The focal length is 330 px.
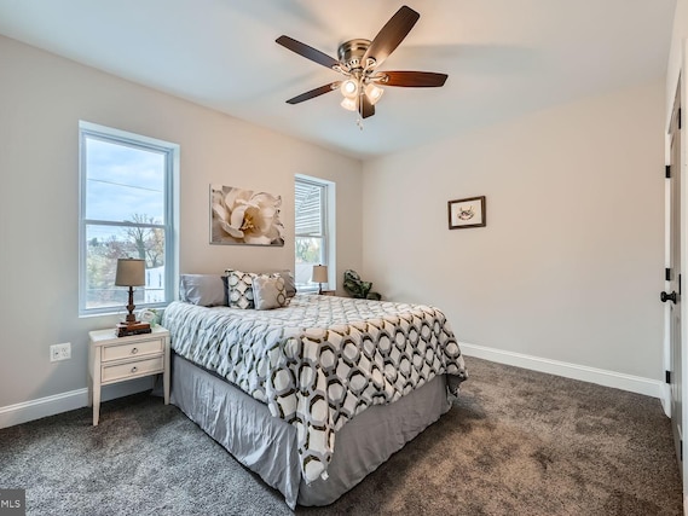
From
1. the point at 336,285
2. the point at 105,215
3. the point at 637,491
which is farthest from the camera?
the point at 336,285

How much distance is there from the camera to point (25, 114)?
2196 mm

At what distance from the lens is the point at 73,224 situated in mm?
2392

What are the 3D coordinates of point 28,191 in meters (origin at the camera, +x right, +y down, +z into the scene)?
(-2.19, -0.46, 2.20)

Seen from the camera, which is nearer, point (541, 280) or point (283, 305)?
point (283, 305)

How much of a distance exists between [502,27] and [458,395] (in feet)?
8.73

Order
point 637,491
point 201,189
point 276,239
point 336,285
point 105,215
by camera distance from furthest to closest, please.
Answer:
point 336,285 → point 276,239 → point 201,189 → point 105,215 → point 637,491

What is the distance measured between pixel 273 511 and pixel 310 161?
141 inches

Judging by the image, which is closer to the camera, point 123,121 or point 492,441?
point 492,441

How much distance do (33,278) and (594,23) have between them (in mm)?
4043

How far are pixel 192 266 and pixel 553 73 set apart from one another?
3445 mm

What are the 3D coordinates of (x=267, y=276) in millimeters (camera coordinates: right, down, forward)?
(-701, 165, 3001)

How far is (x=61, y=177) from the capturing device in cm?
234

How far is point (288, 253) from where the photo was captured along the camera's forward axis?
391cm

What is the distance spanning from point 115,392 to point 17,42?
2.60 metres

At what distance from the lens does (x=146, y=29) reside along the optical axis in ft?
6.82

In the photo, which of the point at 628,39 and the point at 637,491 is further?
the point at 628,39

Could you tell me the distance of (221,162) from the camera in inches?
130

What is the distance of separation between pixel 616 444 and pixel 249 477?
2.15m

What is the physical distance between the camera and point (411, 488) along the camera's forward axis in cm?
164

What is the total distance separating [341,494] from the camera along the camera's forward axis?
1.58m

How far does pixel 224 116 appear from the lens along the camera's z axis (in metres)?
3.31

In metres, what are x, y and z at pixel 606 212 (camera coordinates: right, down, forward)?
(2.29, -0.40, 3.03)
